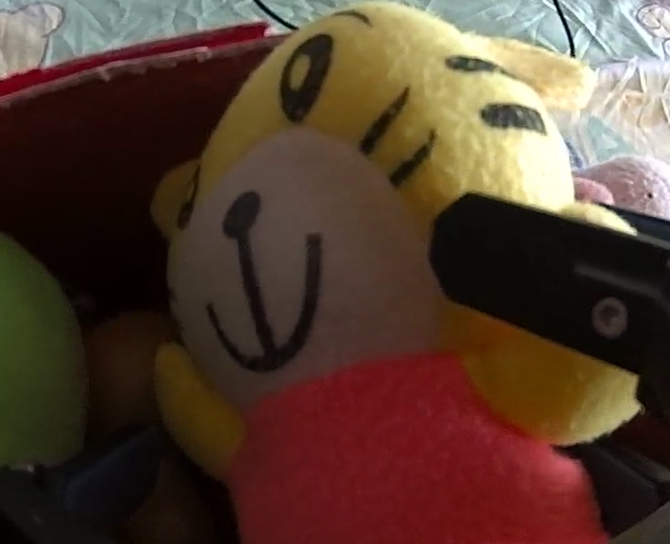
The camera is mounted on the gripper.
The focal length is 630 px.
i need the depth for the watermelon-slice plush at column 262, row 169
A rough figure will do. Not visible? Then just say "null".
null
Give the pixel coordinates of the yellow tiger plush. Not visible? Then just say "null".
column 388, row 241
